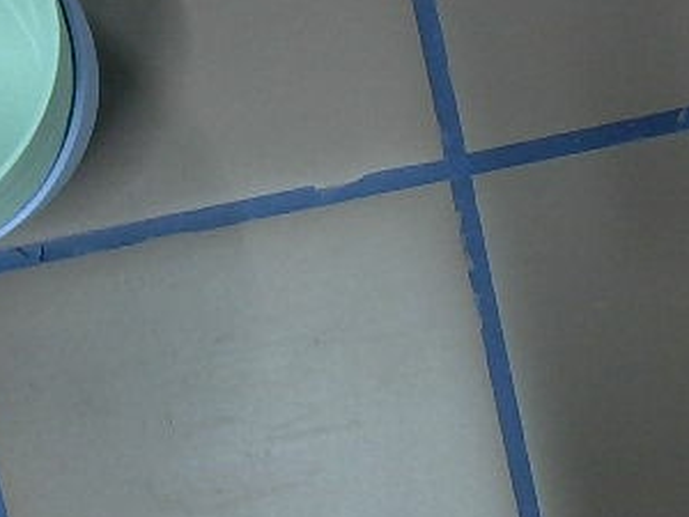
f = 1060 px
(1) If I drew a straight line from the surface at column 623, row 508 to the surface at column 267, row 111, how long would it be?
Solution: 23.9cm
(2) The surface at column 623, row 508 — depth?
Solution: 46.8cm
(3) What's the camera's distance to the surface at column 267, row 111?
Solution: 47.6cm
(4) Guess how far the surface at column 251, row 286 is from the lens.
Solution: 48.3cm
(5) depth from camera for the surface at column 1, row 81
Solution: 48.5cm
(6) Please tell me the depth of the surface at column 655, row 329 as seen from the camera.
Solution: 46.0cm
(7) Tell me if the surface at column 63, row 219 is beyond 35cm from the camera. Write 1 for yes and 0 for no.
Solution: 1
